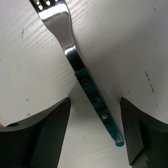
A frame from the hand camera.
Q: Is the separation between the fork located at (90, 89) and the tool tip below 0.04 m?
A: yes
